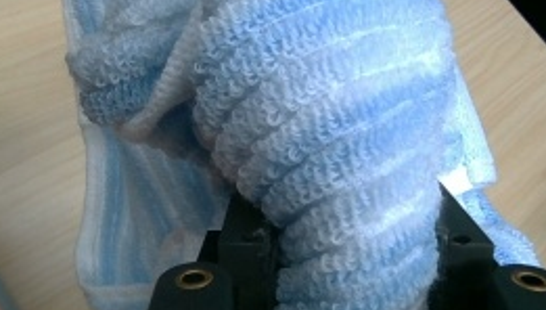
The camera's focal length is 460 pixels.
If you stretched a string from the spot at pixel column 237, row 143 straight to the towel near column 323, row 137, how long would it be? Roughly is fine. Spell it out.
Sixteen millimetres
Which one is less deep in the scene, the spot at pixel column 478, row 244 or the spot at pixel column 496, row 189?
The spot at pixel column 478, row 244
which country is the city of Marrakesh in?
Marrakesh is in Morocco.
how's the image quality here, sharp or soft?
a bit soft and low-res
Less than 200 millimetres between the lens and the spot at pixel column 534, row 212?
Nope
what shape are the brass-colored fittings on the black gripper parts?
round, ring-like
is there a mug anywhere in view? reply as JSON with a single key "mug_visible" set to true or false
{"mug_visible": false}
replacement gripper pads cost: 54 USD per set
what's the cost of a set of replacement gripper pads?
A set of replacement gripper pads costs 54 USD.
